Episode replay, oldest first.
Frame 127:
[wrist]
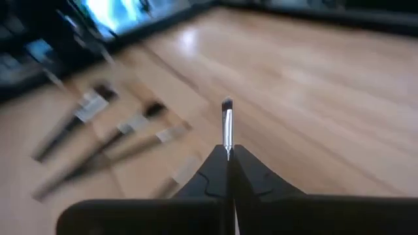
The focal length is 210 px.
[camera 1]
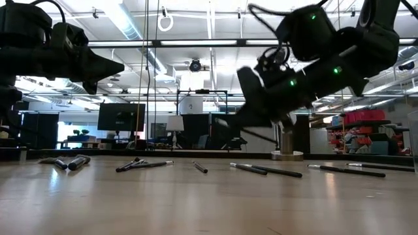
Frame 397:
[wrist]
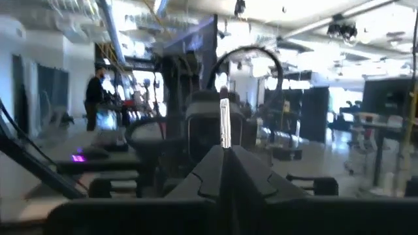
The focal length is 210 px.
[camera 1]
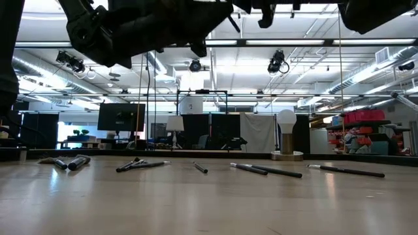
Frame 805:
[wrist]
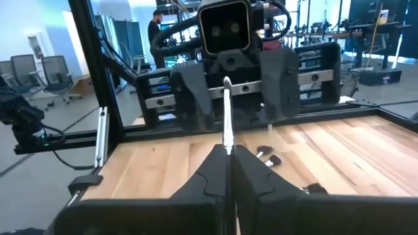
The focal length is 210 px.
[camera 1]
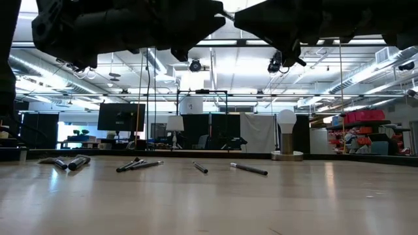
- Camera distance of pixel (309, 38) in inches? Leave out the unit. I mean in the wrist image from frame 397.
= 180.6
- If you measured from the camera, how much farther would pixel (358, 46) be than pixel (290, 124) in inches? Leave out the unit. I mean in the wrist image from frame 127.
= 2.9
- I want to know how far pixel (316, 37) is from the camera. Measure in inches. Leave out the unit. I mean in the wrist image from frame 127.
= 12.9
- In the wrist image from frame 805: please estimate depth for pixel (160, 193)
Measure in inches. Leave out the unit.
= 14.8
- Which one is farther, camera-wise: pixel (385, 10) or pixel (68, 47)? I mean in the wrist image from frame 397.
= pixel (68, 47)
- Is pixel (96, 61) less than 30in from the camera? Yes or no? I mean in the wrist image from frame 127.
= yes
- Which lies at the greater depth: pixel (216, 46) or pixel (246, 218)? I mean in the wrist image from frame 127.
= pixel (216, 46)
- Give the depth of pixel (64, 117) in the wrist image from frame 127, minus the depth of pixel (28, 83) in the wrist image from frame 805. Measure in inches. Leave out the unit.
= -131.0
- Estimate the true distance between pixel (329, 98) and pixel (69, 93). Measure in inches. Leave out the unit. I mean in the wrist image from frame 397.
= 208.9
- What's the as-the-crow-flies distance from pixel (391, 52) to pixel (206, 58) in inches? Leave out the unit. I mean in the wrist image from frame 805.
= 200.0
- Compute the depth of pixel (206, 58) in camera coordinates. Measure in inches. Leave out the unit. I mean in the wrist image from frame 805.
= 8.2
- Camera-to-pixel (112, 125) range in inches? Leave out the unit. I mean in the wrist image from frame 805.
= 21.6
